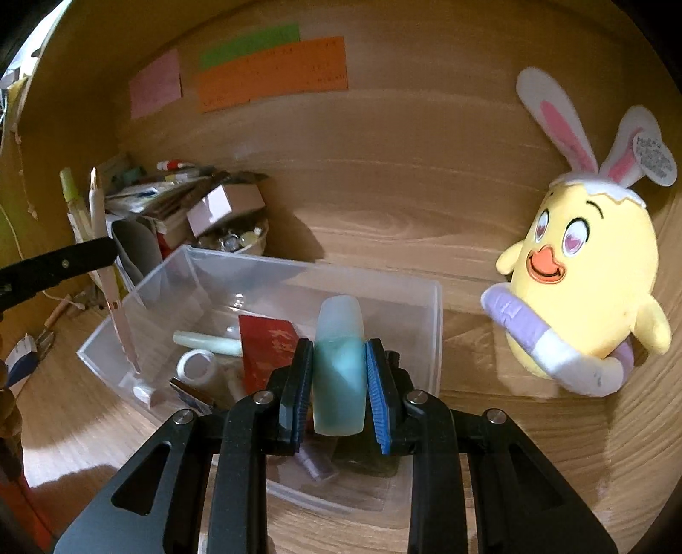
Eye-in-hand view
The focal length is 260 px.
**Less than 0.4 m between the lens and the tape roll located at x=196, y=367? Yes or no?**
yes

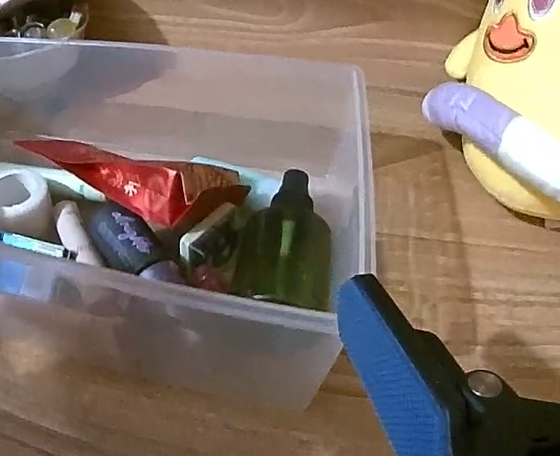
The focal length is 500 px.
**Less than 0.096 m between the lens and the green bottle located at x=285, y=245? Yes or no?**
no

